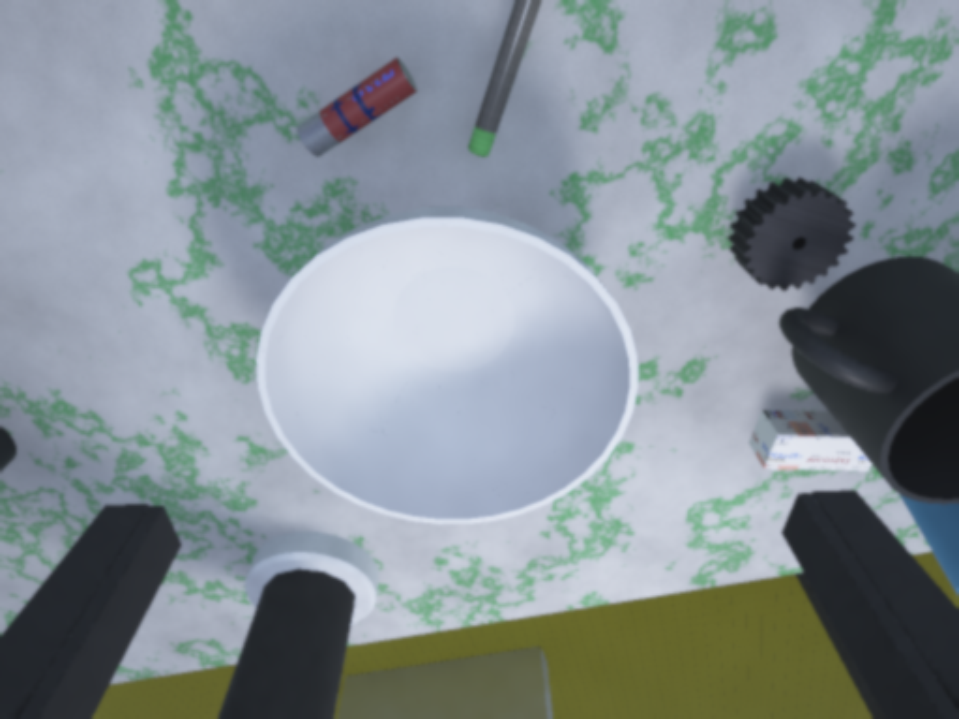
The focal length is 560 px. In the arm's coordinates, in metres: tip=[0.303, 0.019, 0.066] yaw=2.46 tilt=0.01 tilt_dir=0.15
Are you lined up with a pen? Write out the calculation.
Pen: at (502, 75)
Where the gripper would land: (478, 225)
Offset right in the image ~ 0.010 m
Offset up in the image ~ 0.039 m
Image right, in the arm's axes = (cos(yaw), sin(yaw)) = (cos(2.46), sin(2.46)) = (-0.777, 0.630)
Image up, in the arm's axes = (-sin(yaw), cos(yaw)) = (-0.630, -0.777)
Move = offset right * image right + offset up * image up = 0.010 * (-0.777, 0.630) + 0.039 * (-0.630, -0.777) = (-0.032, -0.024) m
Target = tip + move = (0.303, 0.019) + (-0.032, -0.024) = (0.271, -0.005) m
Length of the move = sqrt((-0.032)**2 + (-0.024)**2) = 0.040 m
Lined up (within 0.02 m)? 0.040 >= 0.02, so no
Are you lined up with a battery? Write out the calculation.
Battery: at (356, 107)
Where the gripper would land: (478, 225)
Offset right in the image ~ -0.048 m
Offset up in the image ~ 0.028 m
Image right, in the arm's axes = (cos(yaw), sin(yaw)) = (cos(2.46), sin(2.46)) = (-0.777, 0.630)
Image up, in the arm's axes = (-sin(yaw), cos(yaw)) = (-0.630, -0.777)
Move = offset right * image right + offset up * image up = -0.048 * (-0.777, 0.630) + 0.028 * (-0.630, -0.777) = (0.020, -0.052) m
Target = tip + move = (0.303, 0.019) + (0.020, -0.052) = (0.323, -0.033) m
Length of the move = sqrt(0.020**2 + (-0.052)**2) = 0.056 m
Lined up (within 0.02 m)? 0.056 >= 0.02, so no
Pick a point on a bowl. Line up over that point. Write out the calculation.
Bowl: at (448, 367)
Where the gripper would land: (478, 225)
Offset right in the image ~ -0.018 m
Offset up in the image ~ -0.103 m
Image right, in the arm's axes = (cos(yaw), sin(yaw)) = (cos(2.46), sin(2.46)) = (-0.777, 0.630)
Image up, in the arm's axes = (-sin(yaw), cos(yaw)) = (-0.630, -0.777)
Move = offset right * image right + offset up * image up = -0.018 * (-0.777, 0.630) + (-0.103) * (-0.630, -0.777) = (0.079, 0.069) m
Target = tip + move = (0.303, 0.019) + (0.079, 0.069) = (0.382, 0.088) m
Length of the move = sqrt(0.079**2 + 0.069**2) = 0.105 m
Lined up before the move (within 0.02 m)? 0.105 >= 0.02, so no
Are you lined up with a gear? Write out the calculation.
Gear: at (791, 233)
Where the gripper would land: (478, 225)
Offset right in the image ~ 0.135 m
Offset up in the image ~ -0.023 m
Image right, in the arm's axes = (cos(yaw), sin(yaw)) = (cos(2.46), sin(2.46)) = (-0.777, 0.630)
Image up, in the arm's axes = (-sin(yaw), cos(yaw)) = (-0.630, -0.777)
Move = offset right * image right + offset up * image up = 0.135 * (-0.777, 0.630) + (-0.023) * (-0.630, -0.777) = (-0.090, 0.103) m
Target = tip + move = (0.303, 0.019) + (-0.090, 0.103) = (0.213, 0.122) m
Length of the move = sqrt((-0.090)**2 + 0.103**2) = 0.137 m
Lined up (within 0.02 m)? 0.137 >= 0.02, so no
